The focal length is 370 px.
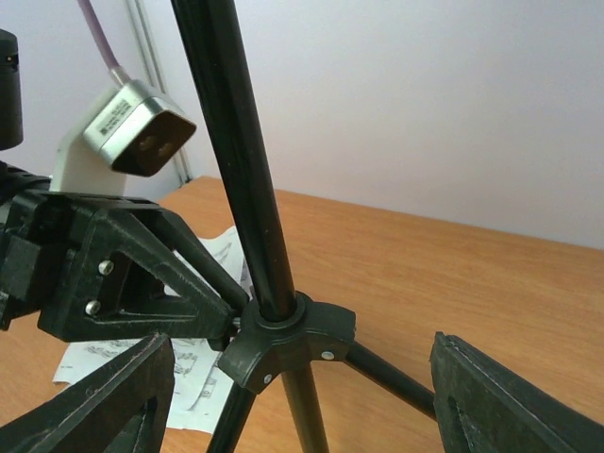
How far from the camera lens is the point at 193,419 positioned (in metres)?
0.39

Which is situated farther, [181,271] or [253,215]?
[181,271]

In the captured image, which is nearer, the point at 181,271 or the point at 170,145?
the point at 181,271

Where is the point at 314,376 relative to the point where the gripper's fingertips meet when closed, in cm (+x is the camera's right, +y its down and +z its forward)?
(1.7, 14.1, 33.0)

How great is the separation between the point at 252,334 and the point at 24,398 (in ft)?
1.47

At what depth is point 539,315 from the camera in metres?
0.46

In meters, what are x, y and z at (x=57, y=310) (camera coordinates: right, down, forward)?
(-0.116, 0.041, 0.175)

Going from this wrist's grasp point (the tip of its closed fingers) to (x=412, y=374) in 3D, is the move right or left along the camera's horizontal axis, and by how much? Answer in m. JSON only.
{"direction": "right", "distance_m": 0.126}

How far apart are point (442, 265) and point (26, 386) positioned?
584 mm

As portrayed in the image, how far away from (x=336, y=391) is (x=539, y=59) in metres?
0.48

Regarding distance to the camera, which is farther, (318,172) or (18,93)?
(318,172)

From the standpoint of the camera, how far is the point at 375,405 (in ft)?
1.26

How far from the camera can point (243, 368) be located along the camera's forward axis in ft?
0.53

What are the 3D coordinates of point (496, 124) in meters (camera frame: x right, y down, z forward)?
(0.290, -0.147, 0.541)

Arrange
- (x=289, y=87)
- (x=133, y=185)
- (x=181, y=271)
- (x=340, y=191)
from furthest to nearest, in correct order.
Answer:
(x=133, y=185)
(x=340, y=191)
(x=289, y=87)
(x=181, y=271)

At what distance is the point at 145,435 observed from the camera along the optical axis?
8.0 cm

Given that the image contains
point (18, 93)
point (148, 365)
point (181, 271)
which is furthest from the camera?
point (18, 93)

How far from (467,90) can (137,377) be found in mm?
588

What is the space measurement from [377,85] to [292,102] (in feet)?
0.59

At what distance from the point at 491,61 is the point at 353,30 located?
0.21 meters

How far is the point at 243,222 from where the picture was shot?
0.471 ft

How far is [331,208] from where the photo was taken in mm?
752

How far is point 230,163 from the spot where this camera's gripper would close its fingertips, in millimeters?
70

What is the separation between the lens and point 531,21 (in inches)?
18.13

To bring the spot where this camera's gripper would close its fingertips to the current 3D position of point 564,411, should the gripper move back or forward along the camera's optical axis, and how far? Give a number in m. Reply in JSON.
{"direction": "back", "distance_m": 0.038}

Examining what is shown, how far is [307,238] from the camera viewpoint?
667 millimetres

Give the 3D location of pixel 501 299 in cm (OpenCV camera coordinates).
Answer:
(26.8, 10.0, 48.8)
